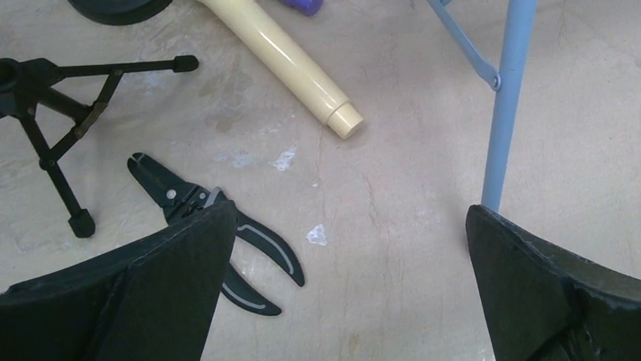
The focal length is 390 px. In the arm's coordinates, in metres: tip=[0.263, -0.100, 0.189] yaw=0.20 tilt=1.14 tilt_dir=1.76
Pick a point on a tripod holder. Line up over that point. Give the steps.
Tripod holder: at (19, 82)
Spot straight below the gripper: (354, 241)
Error right in the picture ≈ -0.214 m
Error up in the picture ≈ 0.090 m
Picture right, in the arm's axes = (cos(yaw), sin(yaw)) = (cos(0.20), sin(0.20)) = (0.980, 0.199)
Picture up, in the arm's axes = (-sin(yaw), cos(yaw)) = (-0.199, 0.980)
Move = error right × picture right + error up × picture up = -0.214 × (0.980, 0.199) + 0.090 × (-0.199, 0.980) = (-0.228, 0.046) m
Goal = tip + move = (0.263, -0.100) + (-0.228, 0.046) = (0.035, -0.054) m
Distance to move = √((-0.228)² + 0.046²) = 0.233 m
Lined up before moving (within 0.02 m)? 0.233 ≥ 0.02, so no
